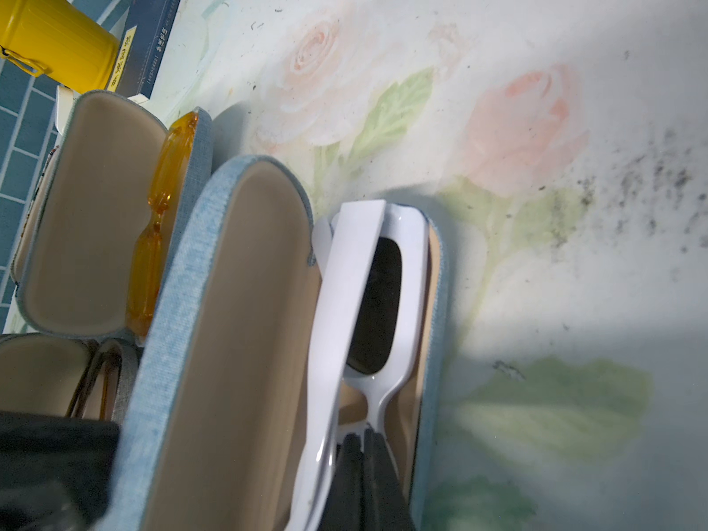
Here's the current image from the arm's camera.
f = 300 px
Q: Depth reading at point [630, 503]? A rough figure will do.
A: 8 centimeters
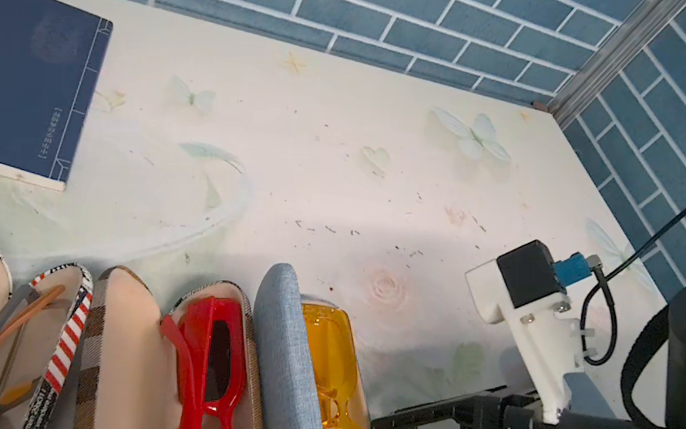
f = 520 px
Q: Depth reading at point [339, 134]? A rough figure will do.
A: 55 centimeters
